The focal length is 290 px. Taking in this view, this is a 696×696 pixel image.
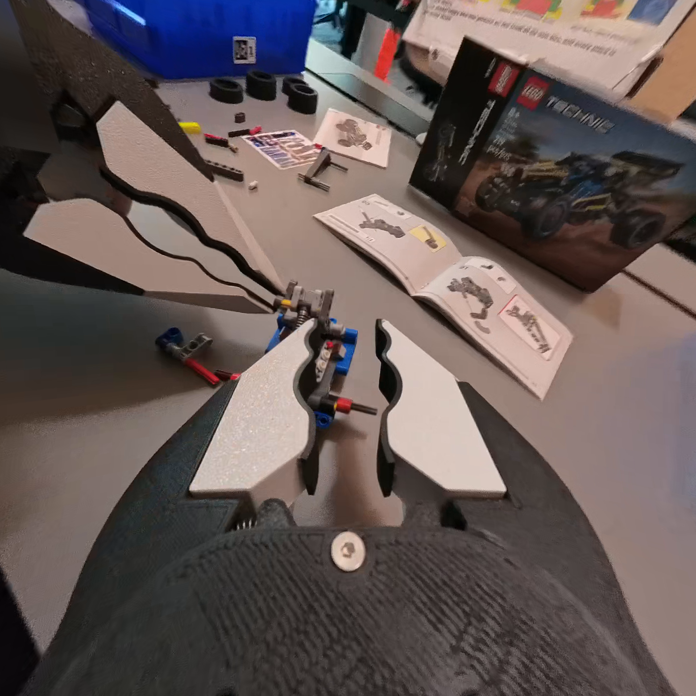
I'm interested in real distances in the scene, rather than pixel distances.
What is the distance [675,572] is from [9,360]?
16.19 inches

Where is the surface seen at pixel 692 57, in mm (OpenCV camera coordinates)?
(330, -277, 279)

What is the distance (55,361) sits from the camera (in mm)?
167

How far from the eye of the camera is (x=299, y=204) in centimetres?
30.7

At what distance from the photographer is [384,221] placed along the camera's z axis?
0.31m

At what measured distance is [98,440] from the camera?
151mm

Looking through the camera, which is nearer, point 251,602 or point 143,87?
point 251,602

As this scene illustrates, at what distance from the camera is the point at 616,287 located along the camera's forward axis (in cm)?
36.1

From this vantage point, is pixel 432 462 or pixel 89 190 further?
pixel 89 190

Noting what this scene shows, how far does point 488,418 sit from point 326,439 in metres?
0.12

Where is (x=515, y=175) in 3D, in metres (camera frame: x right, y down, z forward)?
(0.176, -0.182, 0.307)

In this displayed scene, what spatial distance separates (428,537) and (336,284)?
0.22m

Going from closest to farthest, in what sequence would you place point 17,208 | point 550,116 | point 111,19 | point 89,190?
point 17,208 < point 89,190 < point 550,116 < point 111,19

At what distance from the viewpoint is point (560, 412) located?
231 millimetres

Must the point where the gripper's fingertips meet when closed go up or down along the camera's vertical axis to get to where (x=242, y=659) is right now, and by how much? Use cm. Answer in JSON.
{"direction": "down", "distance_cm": 5.6}

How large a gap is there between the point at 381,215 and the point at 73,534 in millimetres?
338

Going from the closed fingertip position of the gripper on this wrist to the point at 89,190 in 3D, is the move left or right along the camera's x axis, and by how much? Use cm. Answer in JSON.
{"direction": "left", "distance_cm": 12.0}

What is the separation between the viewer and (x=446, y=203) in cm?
36.4

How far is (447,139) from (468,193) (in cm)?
6.3

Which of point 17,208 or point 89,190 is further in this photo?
point 89,190

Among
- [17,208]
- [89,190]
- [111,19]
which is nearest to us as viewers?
[17,208]

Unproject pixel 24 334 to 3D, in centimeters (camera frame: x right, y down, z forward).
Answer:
(-19.0, -0.8, 17.2)

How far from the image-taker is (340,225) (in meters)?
0.29

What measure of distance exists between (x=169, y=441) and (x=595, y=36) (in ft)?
1.71

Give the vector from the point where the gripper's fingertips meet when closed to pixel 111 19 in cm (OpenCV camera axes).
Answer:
(-30.1, -40.4, 21.9)

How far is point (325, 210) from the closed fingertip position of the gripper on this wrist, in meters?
0.21

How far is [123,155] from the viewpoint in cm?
11.8
